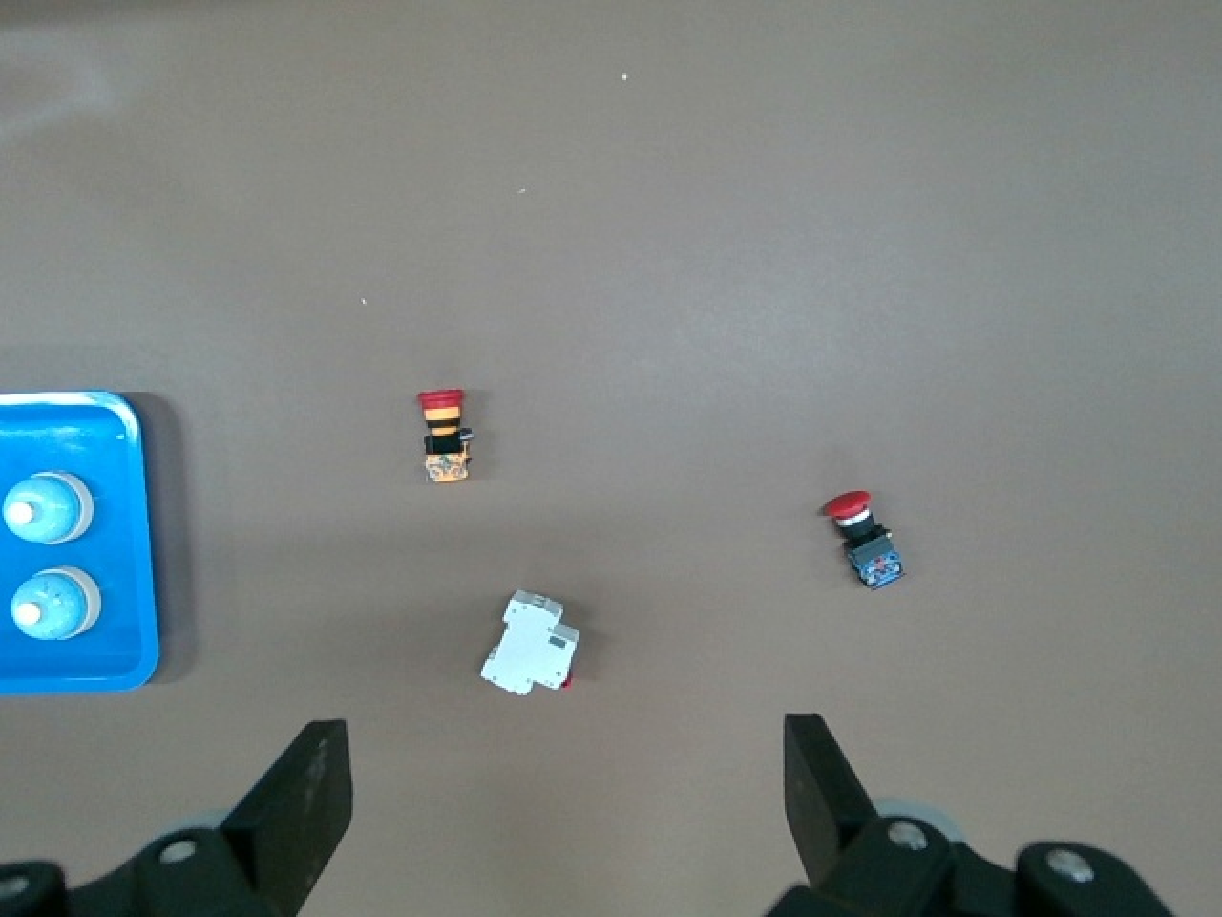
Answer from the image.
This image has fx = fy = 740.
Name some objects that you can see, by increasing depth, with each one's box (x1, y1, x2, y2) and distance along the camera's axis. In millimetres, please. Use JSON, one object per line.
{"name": "toy figure", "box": [418, 390, 474, 483], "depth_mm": 621}
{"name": "light blue bottle", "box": [4, 472, 94, 544], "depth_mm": 627}
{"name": "light blue bottle", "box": [11, 567, 101, 640], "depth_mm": 633}
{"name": "blue tray", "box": [0, 392, 158, 693], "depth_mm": 655}

